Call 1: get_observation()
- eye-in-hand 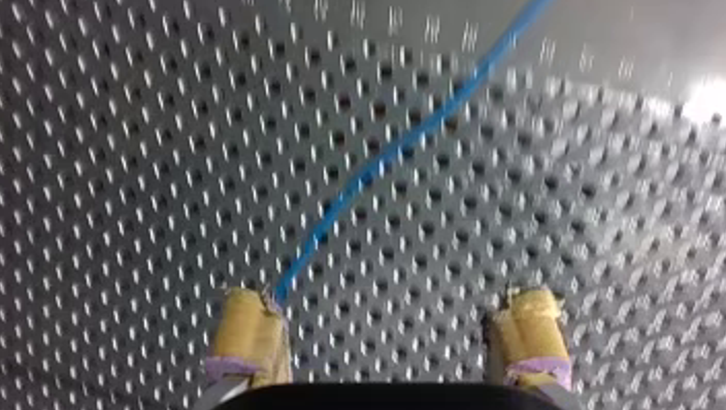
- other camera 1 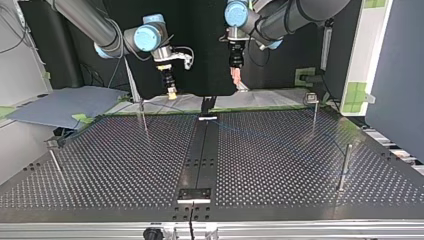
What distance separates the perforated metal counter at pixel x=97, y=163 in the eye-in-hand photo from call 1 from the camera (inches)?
~14.8 inches

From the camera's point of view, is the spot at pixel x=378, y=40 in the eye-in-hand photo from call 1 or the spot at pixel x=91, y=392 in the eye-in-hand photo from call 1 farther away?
the spot at pixel x=91, y=392 in the eye-in-hand photo from call 1

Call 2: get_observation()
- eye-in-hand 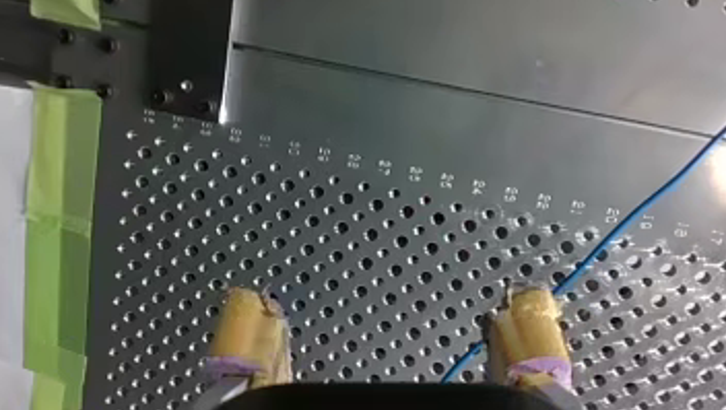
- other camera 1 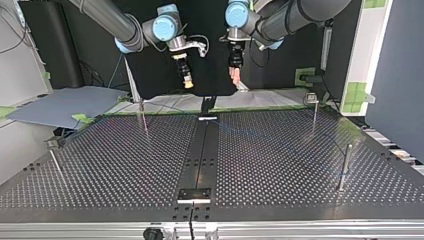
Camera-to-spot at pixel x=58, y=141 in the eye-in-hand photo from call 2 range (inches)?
~17.0 inches

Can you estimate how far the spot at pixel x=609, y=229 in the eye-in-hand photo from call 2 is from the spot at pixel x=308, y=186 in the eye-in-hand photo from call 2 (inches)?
~7.4 inches

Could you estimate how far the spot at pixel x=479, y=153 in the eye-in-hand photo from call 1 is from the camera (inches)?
~13.2 inches

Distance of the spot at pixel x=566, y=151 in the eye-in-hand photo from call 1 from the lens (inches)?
~13.0 inches

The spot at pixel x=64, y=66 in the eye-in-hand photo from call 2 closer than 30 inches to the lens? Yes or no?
yes

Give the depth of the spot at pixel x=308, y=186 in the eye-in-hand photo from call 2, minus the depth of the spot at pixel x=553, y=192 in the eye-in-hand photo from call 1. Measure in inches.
2.6 inches

